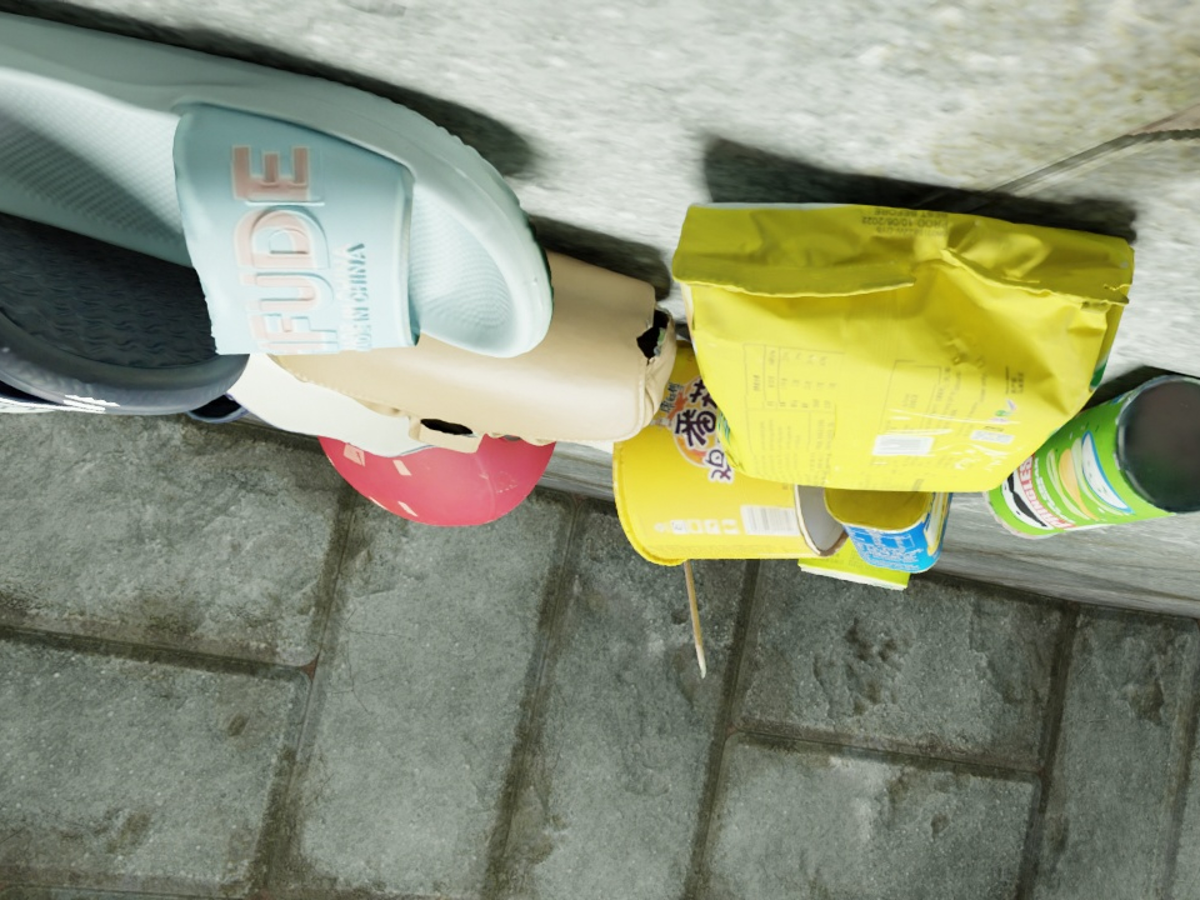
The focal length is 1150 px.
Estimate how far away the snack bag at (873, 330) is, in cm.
48.2
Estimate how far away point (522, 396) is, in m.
0.505
